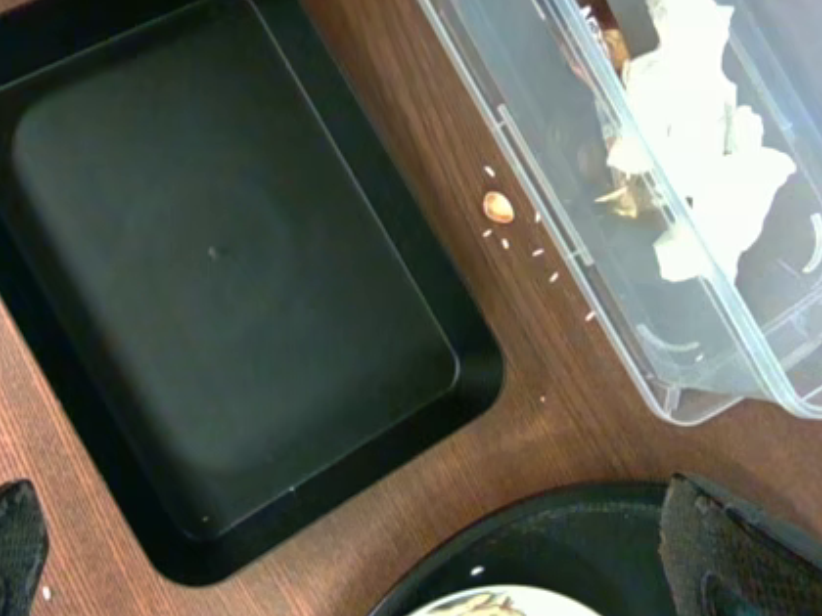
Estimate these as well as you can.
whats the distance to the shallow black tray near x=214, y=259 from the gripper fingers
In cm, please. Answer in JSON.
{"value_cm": 25.1}
